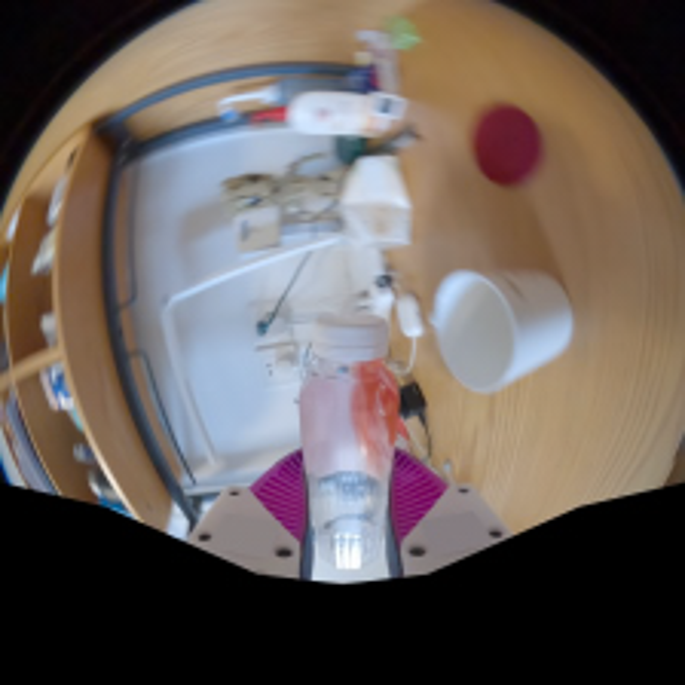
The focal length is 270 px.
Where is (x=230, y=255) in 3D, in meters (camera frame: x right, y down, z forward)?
(-0.222, -0.170, 0.476)

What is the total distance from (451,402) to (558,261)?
22.7cm

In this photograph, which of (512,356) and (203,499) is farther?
(203,499)

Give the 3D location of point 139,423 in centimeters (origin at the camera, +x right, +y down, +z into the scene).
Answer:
(-36.9, 14.8, 35.7)

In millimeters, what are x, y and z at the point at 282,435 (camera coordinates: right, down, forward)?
(-136, 211, 564)

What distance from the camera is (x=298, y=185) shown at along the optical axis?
367mm

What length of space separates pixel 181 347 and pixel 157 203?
1.063 ft

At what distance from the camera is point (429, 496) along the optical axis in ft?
0.305

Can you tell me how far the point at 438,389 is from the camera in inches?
13.62

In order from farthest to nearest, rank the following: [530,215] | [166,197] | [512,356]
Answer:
[166,197]
[530,215]
[512,356]

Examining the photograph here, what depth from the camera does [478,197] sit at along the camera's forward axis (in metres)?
0.204

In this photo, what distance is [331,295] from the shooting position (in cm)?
54.0

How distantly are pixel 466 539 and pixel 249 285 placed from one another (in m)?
0.518

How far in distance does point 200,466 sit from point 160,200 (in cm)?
61.7

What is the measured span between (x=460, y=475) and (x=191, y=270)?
1.935ft

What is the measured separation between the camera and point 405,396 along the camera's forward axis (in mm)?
392

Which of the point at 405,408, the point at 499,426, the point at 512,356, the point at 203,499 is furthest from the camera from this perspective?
the point at 203,499

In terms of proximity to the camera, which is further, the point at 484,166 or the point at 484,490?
the point at 484,490

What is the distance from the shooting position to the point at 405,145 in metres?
0.280

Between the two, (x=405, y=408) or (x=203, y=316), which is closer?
(x=405, y=408)

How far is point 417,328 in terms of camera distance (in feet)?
1.163

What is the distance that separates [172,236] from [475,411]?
605 mm

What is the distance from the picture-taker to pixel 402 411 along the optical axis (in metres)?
0.387
